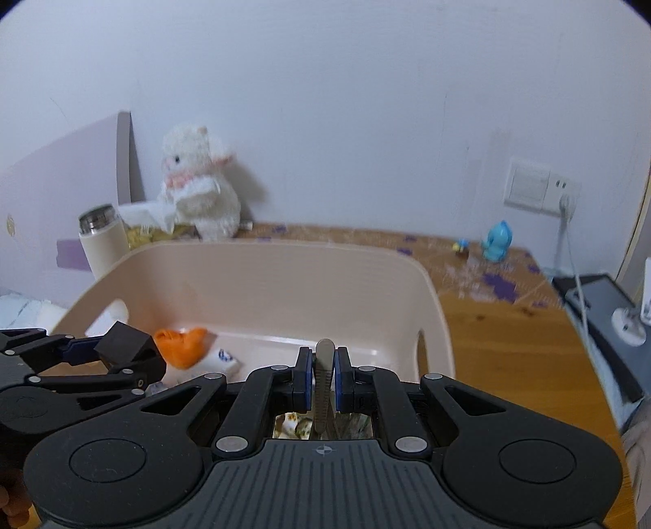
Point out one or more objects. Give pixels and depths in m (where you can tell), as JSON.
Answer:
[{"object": "white plush toy", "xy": [199, 187], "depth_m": 0.463}, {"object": "cable", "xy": [574, 269]}, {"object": "wooden desk", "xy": [509, 346], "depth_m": 0.321}, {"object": "blue figurine", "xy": [496, 240], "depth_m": 0.464}, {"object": "white packet", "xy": [222, 360], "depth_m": 0.293}]

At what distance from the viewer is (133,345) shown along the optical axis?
0.175m

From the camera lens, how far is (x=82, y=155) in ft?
1.683

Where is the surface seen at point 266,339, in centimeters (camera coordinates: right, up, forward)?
(-6.6, -6.1, 33.1)

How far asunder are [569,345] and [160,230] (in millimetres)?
637

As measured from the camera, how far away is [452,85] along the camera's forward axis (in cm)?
40.1

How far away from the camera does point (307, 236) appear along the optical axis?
1.843ft

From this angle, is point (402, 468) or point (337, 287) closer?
point (402, 468)

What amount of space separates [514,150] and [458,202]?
6.13 inches

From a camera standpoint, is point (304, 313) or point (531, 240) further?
point (531, 240)

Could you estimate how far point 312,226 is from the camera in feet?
1.968

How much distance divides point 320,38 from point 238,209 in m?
0.356

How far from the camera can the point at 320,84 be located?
44.4 cm

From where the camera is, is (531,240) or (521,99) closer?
(521,99)

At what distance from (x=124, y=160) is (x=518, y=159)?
0.816 metres

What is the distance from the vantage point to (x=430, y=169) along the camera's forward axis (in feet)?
1.630

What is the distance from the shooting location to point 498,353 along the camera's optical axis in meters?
0.315

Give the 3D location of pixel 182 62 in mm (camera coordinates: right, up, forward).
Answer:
(-287, 443, 435)
